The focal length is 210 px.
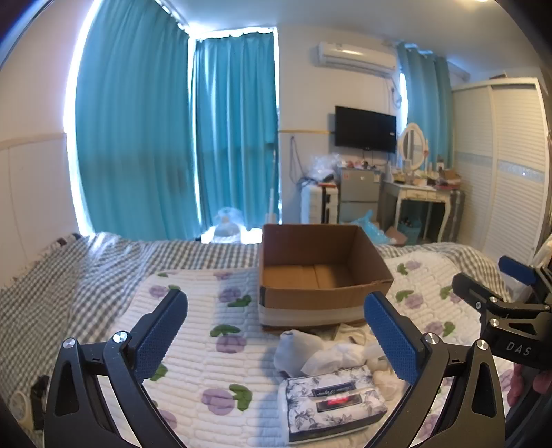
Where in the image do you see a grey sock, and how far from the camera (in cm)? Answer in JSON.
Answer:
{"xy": [293, 348], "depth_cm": 25.5}

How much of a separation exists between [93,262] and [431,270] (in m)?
0.923

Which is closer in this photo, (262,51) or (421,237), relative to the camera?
(262,51)

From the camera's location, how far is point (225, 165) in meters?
2.167

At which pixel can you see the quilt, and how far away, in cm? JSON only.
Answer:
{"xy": [207, 344], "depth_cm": 30.8}

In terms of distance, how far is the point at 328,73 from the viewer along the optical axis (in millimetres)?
1726

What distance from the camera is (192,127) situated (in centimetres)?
193.5

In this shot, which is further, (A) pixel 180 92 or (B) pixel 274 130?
(B) pixel 274 130

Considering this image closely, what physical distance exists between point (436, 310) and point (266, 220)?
78.81 inches

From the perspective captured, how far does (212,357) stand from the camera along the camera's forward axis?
287mm

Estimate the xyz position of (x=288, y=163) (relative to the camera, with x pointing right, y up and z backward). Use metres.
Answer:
(0.153, 0.706, -2.108)

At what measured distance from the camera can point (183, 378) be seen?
0.239 m

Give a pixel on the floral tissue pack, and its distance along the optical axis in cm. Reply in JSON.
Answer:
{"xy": [332, 401], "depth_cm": 17.2}

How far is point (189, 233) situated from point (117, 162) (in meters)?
1.162

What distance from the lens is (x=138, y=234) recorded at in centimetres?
122.2

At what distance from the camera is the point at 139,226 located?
123.5 centimetres

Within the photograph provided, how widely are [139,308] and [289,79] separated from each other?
2.286 metres

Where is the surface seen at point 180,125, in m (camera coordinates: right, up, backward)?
(-0.892, 1.019, -1.712)

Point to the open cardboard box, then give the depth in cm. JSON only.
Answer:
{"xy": [321, 275], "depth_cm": 46.9}

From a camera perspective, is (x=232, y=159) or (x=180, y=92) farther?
(x=232, y=159)

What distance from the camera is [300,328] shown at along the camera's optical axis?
34.2cm
